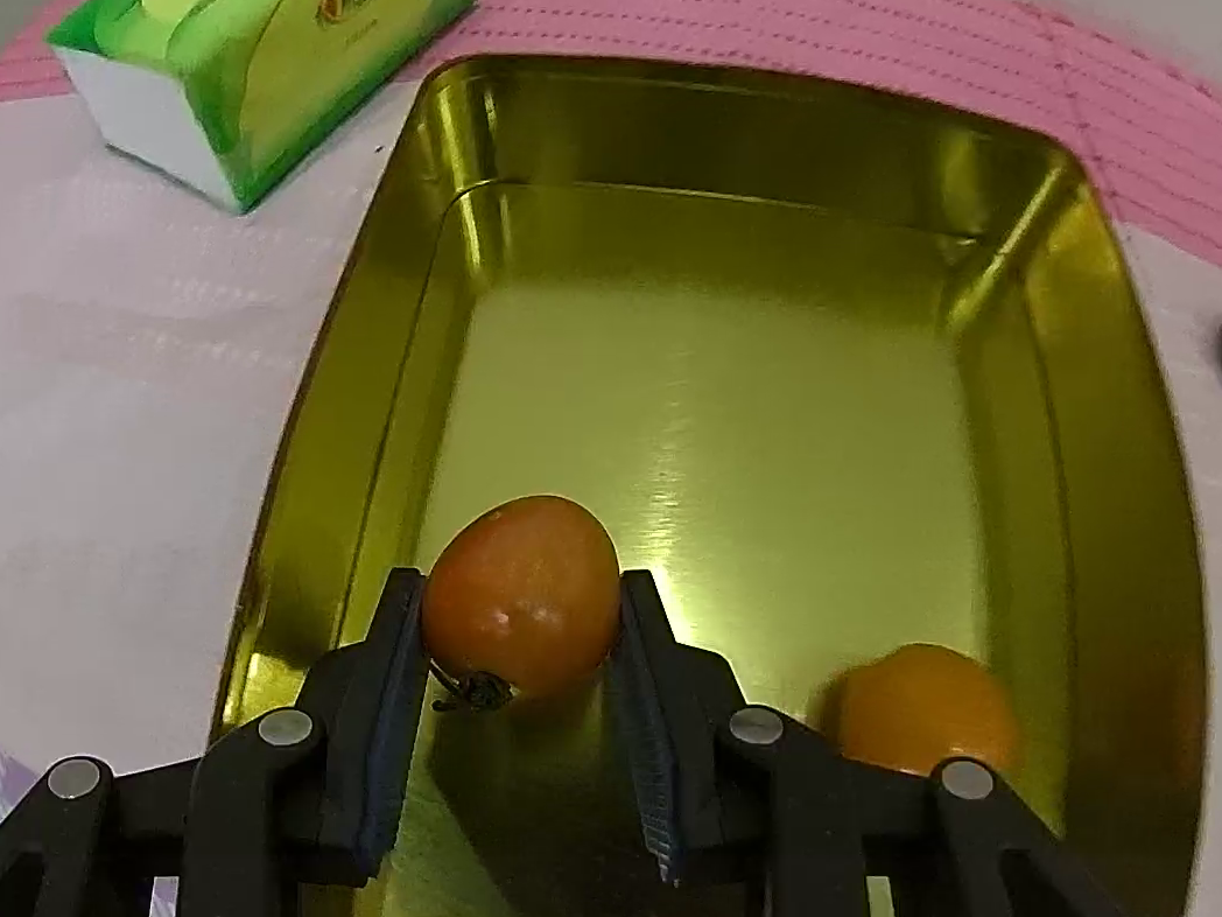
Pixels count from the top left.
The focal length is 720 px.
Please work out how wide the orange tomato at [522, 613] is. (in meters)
From the image, the width of the orange tomato at [522, 613] is estimated at 0.030 meters.
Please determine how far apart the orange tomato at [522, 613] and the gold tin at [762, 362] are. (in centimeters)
The real-world distance between the orange tomato at [522, 613] and the gold tin at [762, 362] is approximately 10.2 centimeters.
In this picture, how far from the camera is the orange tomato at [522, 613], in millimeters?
The orange tomato at [522, 613] appears at a camera distance of 99 millimeters.
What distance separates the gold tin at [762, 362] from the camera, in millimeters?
In camera coordinates, the gold tin at [762, 362] has a depth of 172 millimeters.
